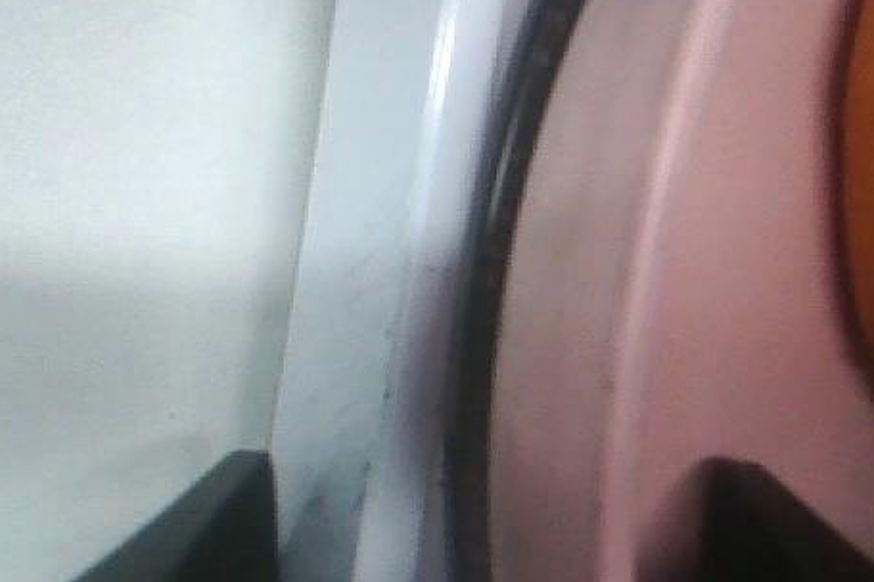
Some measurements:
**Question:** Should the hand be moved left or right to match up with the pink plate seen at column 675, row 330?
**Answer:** For the pink plate seen at column 675, row 330, it's right.

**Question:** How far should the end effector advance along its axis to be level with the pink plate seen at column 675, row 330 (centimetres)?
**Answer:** 0.6 cm more.

